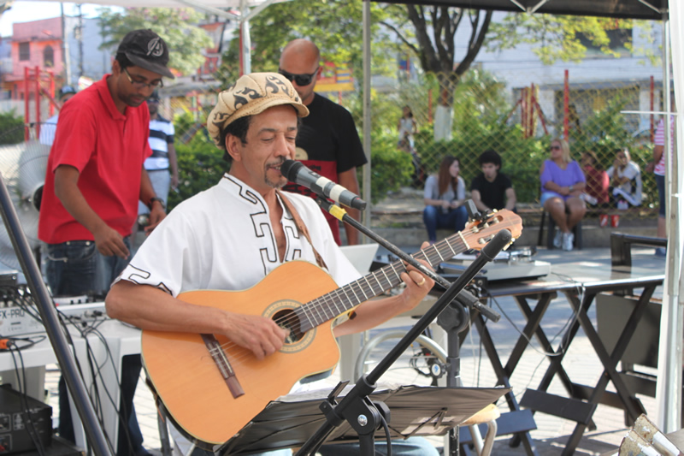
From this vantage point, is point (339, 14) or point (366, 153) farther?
point (339, 14)

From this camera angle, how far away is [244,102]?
2414mm

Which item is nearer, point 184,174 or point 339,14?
point 184,174

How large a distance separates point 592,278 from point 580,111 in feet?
25.6

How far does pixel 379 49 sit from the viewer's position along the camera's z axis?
1562cm

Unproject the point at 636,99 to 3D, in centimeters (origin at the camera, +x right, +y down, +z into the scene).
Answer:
(481, -209, 1140)

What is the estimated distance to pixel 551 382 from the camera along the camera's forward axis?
4.38 metres

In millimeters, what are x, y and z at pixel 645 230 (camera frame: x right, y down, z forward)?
(4666, 39, 10727)

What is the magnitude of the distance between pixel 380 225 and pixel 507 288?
7.29 m

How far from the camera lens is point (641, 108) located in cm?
1139

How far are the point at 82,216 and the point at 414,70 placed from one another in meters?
17.6

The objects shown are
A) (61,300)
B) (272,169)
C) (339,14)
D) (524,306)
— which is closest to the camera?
(272,169)

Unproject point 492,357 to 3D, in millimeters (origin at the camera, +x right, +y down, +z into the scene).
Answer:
(794, 683, 3697)

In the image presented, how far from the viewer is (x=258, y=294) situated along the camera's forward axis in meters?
2.36

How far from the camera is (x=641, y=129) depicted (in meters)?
11.6

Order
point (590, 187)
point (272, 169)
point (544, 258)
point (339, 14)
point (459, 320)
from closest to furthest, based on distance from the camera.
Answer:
point (459, 320)
point (272, 169)
point (544, 258)
point (590, 187)
point (339, 14)

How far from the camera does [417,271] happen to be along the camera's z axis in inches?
92.7

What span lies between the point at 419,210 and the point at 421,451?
28.9ft

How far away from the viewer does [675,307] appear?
2975mm

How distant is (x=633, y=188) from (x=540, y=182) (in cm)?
161

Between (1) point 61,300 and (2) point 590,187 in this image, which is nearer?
(1) point 61,300

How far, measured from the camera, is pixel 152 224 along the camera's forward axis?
3609 mm

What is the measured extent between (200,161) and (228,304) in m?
7.83
